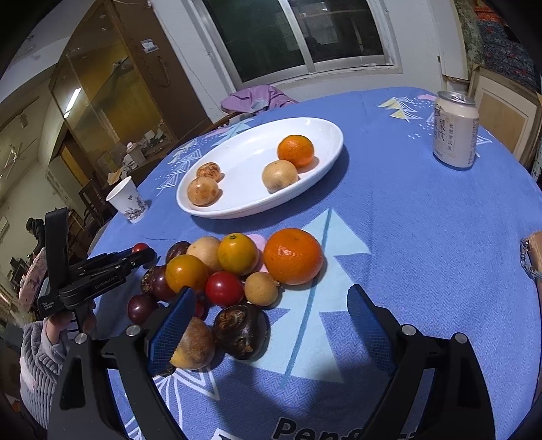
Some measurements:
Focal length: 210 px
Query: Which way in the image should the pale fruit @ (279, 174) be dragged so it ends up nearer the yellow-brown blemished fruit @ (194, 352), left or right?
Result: Left.
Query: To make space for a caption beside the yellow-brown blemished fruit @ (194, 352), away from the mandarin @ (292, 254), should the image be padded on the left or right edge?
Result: Left.
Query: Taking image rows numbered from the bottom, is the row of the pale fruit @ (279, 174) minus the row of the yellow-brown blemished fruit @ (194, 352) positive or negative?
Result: Positive.
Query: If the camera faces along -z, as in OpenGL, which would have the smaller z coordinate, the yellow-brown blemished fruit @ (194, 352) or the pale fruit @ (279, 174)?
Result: The pale fruit.
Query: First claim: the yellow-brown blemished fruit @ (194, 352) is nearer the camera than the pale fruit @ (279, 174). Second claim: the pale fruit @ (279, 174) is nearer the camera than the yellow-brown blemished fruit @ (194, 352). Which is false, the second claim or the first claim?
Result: The second claim.
